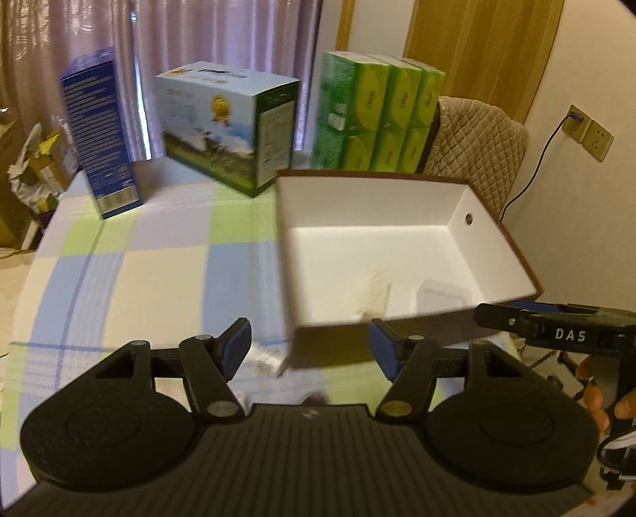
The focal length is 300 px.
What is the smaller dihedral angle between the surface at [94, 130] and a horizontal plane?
Roughly 89 deg.
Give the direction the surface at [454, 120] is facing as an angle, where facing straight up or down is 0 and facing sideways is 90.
Roughly 82 deg.
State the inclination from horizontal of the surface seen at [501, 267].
Roughly 88 deg.
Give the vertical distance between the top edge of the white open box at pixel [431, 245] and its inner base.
Roughly 4.5 inches.
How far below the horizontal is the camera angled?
Roughly 49 deg.
